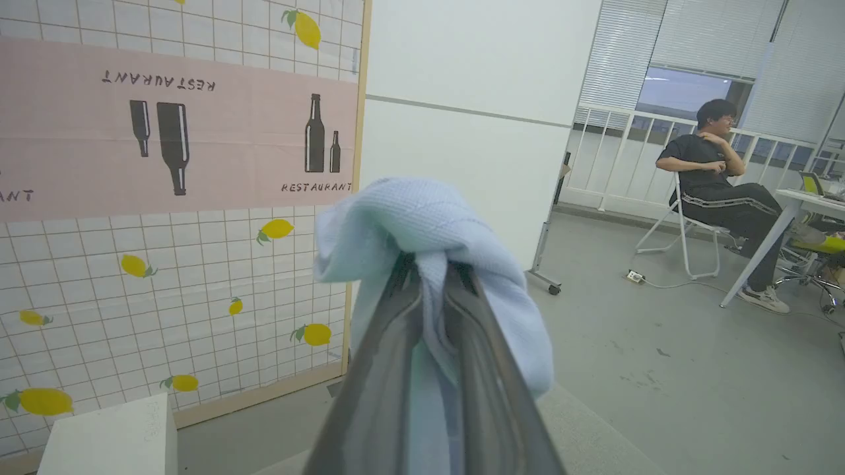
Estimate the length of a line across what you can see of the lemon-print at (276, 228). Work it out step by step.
Actual size: about 8.2 cm
Opposite edges: (257, 236), (290, 223)
Apparent size = sqrt((290 - 257)^2 + (236 - 223)^2) = 35 px
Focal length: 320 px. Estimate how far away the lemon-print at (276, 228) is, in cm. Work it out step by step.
Depth = focal length * actual size / apparent size = 320 * 8.2 / 35 = 75.0 cm
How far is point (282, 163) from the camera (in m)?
0.748
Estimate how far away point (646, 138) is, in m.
3.373
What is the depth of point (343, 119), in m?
0.795
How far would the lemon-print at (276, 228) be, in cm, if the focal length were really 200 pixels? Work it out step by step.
Depth = focal length * actual size / apparent size = 200 * 8.2 / 35 = 46.9 cm
